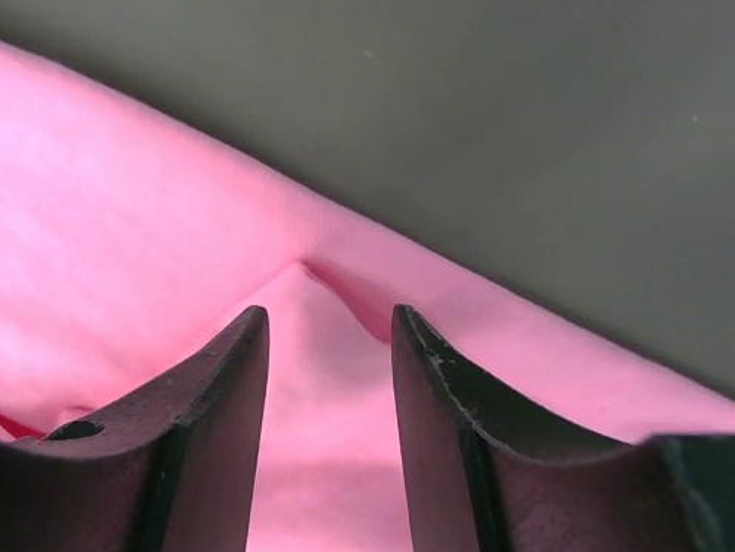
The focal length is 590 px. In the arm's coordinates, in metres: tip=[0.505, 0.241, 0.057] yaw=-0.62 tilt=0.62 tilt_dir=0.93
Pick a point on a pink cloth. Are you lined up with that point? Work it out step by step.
Pink cloth: at (64, 240)
Spot straight below the gripper: (329, 287)
Gap right in the picture ≈ -0.077 m
Gap up in the picture ≈ 0.014 m
Picture right, in the arm's axes = (cos(yaw), sin(yaw)) = (cos(-0.62), sin(-0.62)) = (0.814, -0.581)
Picture up, in the arm's axes = (-sin(yaw), cos(yaw)) = (0.581, 0.814)
Move = gap right × picture right + gap up × picture up = -0.077 × (0.814, -0.581) + 0.014 × (0.581, 0.814) = (-0.055, 0.056) m
Target = tip + move = (0.505, 0.241) + (-0.055, 0.056) = (0.450, 0.297) m
Distance to move = √((-0.055)² + 0.056²) = 0.078 m
Lined up (within 0.02 m)? 0.078 ≥ 0.02, so no
